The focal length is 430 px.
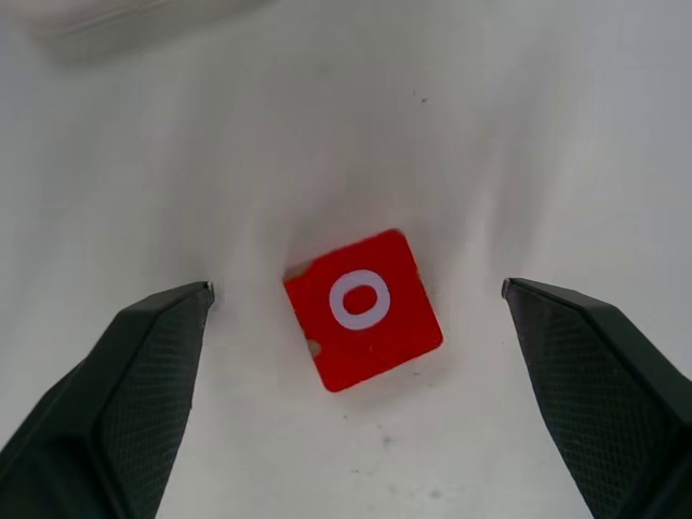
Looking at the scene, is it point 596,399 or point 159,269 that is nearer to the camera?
point 596,399

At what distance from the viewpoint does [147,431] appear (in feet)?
0.222

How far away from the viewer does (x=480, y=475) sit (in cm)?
11.9

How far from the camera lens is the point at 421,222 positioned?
4.61 inches

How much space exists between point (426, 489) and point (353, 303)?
0.198ft

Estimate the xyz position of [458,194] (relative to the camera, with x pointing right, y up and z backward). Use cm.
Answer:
(3.3, 1.8, -11.9)

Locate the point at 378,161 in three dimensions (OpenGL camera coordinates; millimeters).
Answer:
(10, 26, -116)

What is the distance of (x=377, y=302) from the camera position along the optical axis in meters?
0.103

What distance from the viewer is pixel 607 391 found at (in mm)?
66

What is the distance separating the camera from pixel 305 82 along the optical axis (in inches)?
4.42

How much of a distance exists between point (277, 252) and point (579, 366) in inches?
2.84

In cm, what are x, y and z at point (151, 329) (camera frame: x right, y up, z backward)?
(-3.1, -1.2, -7.0)

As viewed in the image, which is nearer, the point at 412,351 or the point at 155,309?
the point at 155,309

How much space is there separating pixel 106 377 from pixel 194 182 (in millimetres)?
60

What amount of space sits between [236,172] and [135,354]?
0.193ft

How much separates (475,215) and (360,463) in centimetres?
7.5

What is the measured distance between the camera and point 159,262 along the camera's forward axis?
0.352 ft

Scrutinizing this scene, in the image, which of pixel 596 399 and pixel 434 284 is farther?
pixel 434 284

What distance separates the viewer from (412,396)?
4.57 inches

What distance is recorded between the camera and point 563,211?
0.122 m

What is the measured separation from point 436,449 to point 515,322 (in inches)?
1.81
